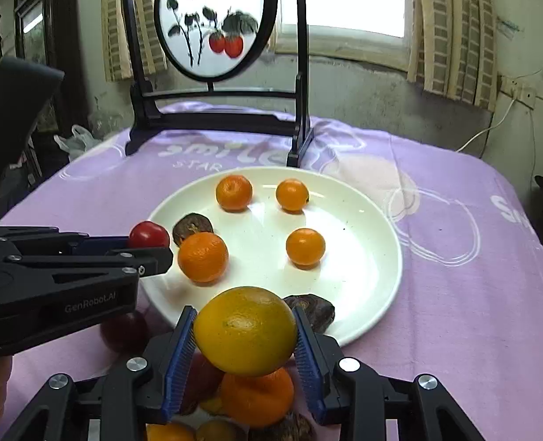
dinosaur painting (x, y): Dinosaur painting not found
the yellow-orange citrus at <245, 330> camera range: 88 mm
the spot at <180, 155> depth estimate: 444 mm
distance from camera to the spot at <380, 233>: 269 mm
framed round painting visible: Yes
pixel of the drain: Can't see any drain
